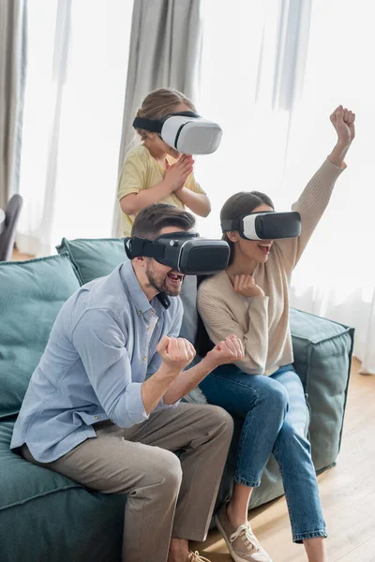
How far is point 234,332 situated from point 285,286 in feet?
1.03

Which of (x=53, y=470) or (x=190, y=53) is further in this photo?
(x=190, y=53)

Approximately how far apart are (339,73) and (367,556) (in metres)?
2.54

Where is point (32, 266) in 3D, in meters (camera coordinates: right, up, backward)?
(-0.48, 0.05, -2.38)

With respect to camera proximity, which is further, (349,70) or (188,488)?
(349,70)

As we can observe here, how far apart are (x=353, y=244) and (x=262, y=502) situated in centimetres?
189

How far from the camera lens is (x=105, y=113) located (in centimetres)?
520

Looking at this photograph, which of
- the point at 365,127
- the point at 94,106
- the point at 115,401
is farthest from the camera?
the point at 94,106

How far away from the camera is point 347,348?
277 cm

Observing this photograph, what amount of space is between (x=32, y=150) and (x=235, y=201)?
3.75 meters

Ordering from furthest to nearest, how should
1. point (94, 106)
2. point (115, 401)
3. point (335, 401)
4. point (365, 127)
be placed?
point (94, 106) > point (365, 127) > point (335, 401) > point (115, 401)

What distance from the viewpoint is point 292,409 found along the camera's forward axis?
7.79ft

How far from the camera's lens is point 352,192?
4.00 m

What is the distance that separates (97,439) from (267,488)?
804mm

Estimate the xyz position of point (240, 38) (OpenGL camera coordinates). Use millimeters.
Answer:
(297, 1361, -4277)

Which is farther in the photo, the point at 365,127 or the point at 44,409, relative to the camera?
the point at 365,127

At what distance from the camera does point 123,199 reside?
266cm

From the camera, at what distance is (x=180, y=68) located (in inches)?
174

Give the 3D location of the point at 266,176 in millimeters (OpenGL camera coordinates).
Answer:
(445, 587, -4281)

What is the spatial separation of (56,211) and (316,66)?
7.70ft

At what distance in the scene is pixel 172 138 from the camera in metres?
2.39

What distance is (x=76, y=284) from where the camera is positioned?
245 centimetres

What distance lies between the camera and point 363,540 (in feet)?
7.82
